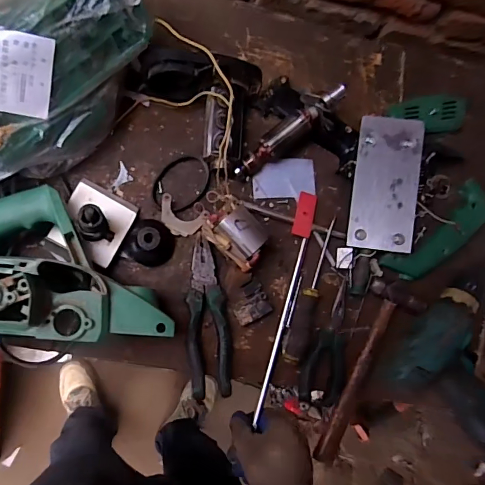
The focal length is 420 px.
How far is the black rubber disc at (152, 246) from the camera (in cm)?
50.0
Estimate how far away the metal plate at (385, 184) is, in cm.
52.8
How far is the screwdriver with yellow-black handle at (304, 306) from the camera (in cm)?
52.1
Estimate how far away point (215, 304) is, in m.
0.49
